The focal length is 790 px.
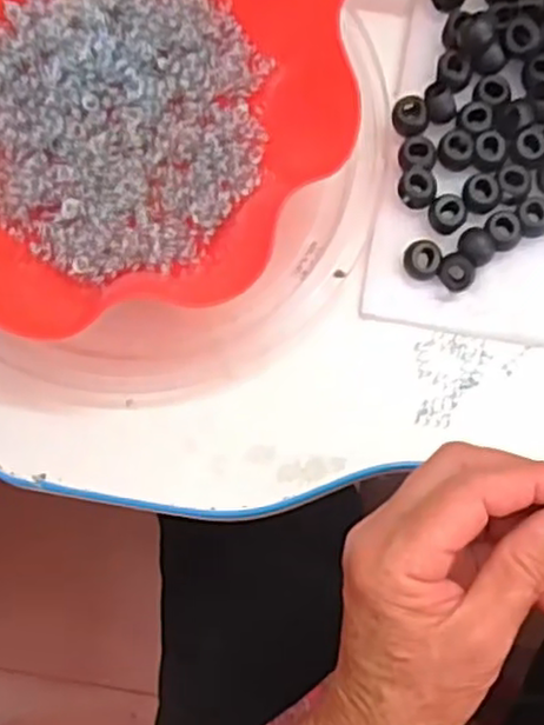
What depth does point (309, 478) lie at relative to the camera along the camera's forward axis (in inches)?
14.51

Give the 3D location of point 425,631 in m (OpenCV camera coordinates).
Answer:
(0.053, 0.093, 0.260)

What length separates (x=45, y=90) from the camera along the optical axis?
0.41 metres

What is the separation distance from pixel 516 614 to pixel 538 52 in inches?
10.53

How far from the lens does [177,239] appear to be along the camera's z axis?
0.39 meters

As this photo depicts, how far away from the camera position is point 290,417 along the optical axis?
0.38m

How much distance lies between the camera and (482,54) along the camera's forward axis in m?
0.39

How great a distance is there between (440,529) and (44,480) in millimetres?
205

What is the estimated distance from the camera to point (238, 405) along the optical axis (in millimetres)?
387

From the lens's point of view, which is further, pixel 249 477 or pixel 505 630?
pixel 249 477

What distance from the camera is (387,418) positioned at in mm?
374

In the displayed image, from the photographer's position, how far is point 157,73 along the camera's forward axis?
0.41 metres

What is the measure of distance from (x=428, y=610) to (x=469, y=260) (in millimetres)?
179

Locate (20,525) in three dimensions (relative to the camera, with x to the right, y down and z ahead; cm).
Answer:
(-35.9, 24.1, 115.8)

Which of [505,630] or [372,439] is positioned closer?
[505,630]

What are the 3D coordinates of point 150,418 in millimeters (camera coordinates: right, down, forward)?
(-57, 29, 388)

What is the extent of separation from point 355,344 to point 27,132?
0.584 ft

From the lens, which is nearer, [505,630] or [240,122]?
[505,630]

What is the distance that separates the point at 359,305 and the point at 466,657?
7.22 inches

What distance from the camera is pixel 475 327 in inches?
15.07

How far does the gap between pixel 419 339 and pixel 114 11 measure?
0.20 metres
